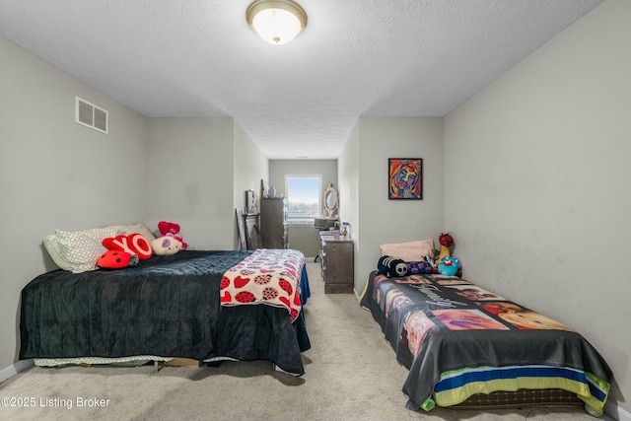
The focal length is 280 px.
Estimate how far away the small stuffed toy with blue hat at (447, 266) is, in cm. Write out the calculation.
Endpoints: (437, 267), (461, 267)
Physical size: about 29.0 cm
Size in the image = 461 - 437 = 24 px
Distance = focal length * physical size / size in the image = 280 * 29.0 / 24 = 338.3 cm
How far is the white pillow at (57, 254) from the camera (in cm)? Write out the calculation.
Endpoints: (48, 235), (66, 270)
Physical size: about 34.7 cm
Size in the image = sqrt((66 - 48)^2 + (270 - 235)^2) = 39 px
Distance = focal length * physical size / size in the image = 280 * 34.7 / 39 = 249.1 cm
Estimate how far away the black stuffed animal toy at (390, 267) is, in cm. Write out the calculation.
Endpoints: (376, 266), (407, 267)
Physical size: about 36.6 cm
Size in the image = sqrt((407 - 376)^2 + (267 - 266)^2) = 31 px
Distance = focal length * physical size / size in the image = 280 * 36.6 / 31 = 330.6 cm
